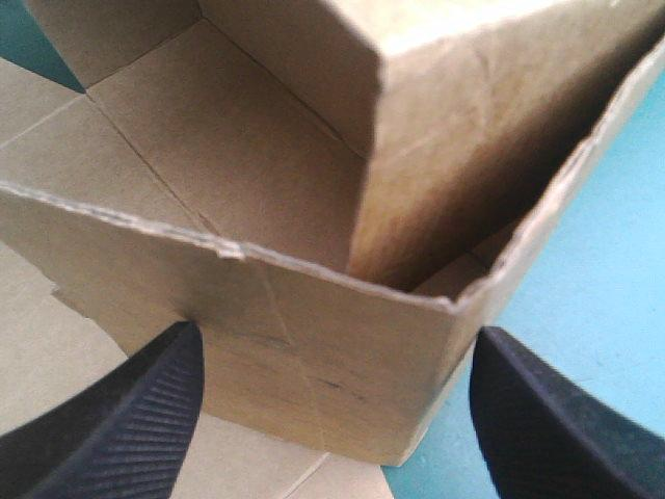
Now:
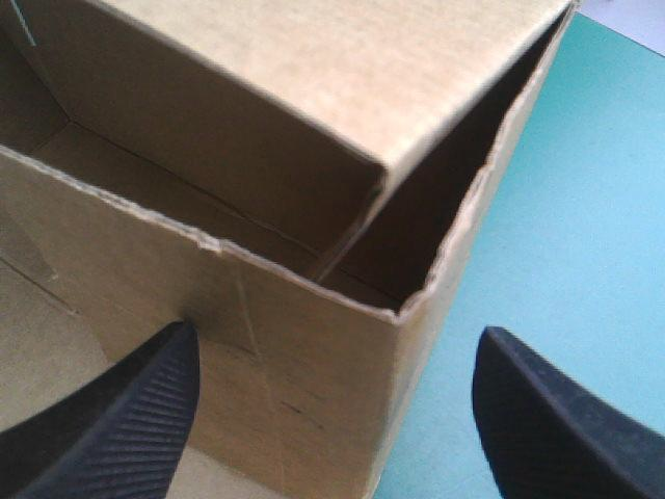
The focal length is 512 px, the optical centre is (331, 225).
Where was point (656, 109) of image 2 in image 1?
out of view
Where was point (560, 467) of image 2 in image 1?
on the gripper
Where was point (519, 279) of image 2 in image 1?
[637, 206]
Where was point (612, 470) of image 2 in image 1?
on the gripper
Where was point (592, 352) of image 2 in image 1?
out of view
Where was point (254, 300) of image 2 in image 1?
moved
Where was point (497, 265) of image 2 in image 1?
[615, 190]
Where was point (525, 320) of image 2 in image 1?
[638, 248]
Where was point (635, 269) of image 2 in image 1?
out of view
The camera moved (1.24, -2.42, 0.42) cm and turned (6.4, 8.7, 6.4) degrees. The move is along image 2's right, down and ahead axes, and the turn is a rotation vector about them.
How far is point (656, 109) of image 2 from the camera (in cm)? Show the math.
Match in image 1: out of view, so can't triangulate
Depth by eye ≈ 35.9 cm
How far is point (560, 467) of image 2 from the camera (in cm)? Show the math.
Match in image 1: it moves with the camera, so can't triangulate
Depth by eye ≈ 8.1 cm
